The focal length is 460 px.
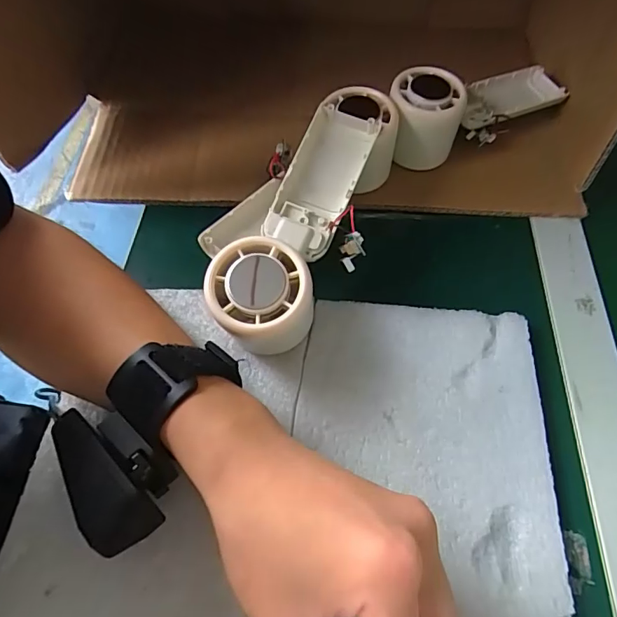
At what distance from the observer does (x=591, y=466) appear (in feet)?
0.85

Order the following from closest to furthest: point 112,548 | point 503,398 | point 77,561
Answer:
point 112,548
point 77,561
point 503,398

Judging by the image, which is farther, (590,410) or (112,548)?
(590,410)

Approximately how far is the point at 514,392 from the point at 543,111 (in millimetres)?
268

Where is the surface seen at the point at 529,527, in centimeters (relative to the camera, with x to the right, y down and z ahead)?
(11.6, 11.5, 23.3)

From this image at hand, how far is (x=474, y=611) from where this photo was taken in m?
0.22

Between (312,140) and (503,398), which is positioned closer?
(503,398)

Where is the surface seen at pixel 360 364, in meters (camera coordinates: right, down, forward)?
(0.032, 0.034, 0.282)

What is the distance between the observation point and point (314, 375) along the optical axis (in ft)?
0.92

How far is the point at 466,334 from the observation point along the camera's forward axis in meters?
0.29

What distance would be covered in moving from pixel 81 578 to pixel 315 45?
523 mm

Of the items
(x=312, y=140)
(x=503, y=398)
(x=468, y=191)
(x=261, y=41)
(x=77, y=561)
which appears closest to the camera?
(x=77, y=561)

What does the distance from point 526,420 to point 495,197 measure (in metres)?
0.18

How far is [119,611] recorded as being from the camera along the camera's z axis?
0.22 meters

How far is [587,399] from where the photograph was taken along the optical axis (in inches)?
10.95

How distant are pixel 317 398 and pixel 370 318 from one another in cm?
6.5

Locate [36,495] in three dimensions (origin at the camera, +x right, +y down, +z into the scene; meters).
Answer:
(-0.141, 0.097, 0.251)

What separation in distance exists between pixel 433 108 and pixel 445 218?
0.261 feet

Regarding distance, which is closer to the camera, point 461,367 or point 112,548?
point 112,548

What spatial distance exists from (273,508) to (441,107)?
29.0cm

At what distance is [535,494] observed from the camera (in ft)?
0.79

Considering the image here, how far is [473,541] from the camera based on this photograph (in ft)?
0.76

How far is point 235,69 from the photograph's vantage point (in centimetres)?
59.2
